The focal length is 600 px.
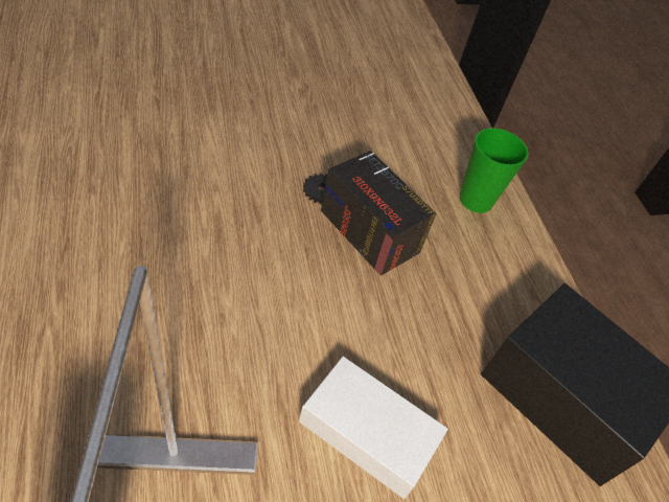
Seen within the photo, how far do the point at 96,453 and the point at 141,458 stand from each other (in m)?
0.32

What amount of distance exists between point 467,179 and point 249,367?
0.40 metres

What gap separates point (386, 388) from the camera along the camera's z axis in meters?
0.62

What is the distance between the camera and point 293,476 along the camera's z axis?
1.955ft

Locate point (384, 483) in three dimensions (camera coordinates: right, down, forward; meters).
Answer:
(0.050, 0.235, 0.601)

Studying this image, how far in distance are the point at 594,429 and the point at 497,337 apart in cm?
16.8

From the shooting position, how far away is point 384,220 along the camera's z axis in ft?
2.35

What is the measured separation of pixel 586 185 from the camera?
7.253 ft

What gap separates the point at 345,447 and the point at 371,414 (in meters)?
0.04

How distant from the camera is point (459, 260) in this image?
801 millimetres

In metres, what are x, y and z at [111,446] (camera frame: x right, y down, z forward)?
(-0.212, 0.186, 0.579)

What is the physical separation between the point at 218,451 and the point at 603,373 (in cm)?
40.2

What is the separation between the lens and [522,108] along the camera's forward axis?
96.63 inches

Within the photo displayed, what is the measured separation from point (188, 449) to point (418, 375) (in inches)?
10.33

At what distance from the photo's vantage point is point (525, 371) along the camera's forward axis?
0.63 m

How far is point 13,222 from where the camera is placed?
73.7 cm

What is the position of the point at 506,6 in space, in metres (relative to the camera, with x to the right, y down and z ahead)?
(0.536, -0.761, 1.836)

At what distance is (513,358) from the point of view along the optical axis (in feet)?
2.09
